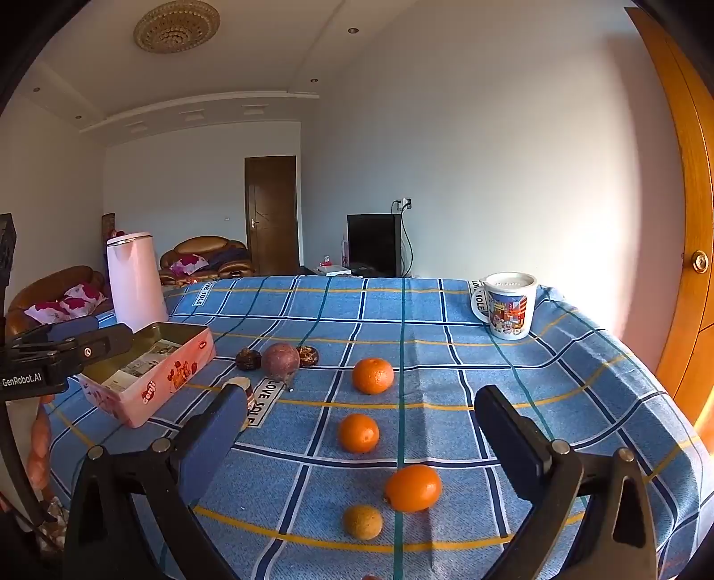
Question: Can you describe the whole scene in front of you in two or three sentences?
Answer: I see a table covered with a blue checked cloth, holding several orange fruits, a small yellowish fruit, a purplish fruit, some dark shrivelled ones, an open pink box, a pink jug and a decorated mug. Behind it is a living room with white walls, brown leather sofas with pink and white cushions, a brown door and a black screen. My two dark gripper fingers reach in from the bottom of the view.

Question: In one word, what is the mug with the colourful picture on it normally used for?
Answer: Drinking

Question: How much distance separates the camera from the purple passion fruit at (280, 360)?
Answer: The purple passion fruit at (280, 360) lies at roughly 0.306 m from the camera.

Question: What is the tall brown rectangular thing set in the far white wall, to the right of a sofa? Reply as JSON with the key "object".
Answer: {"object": "door"}

